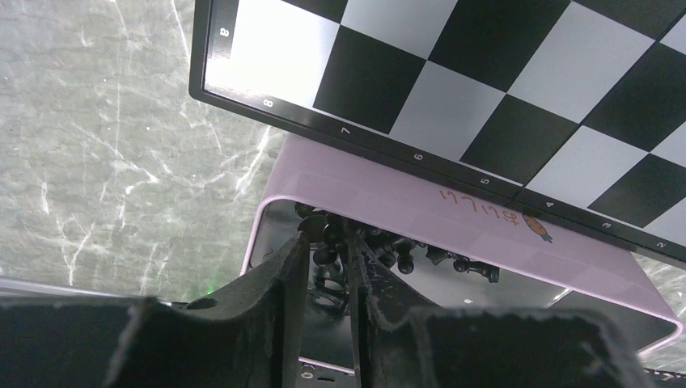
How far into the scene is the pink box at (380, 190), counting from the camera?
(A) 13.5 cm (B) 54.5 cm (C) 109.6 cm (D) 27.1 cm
(A) 13.5 cm
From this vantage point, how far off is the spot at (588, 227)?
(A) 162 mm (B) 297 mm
(A) 162 mm
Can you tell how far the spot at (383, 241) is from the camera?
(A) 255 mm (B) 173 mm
(B) 173 mm
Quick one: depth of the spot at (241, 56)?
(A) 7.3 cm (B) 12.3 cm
(B) 12.3 cm
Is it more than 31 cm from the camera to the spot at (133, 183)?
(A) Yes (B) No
(B) No
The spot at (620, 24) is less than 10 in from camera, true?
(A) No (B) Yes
(B) Yes
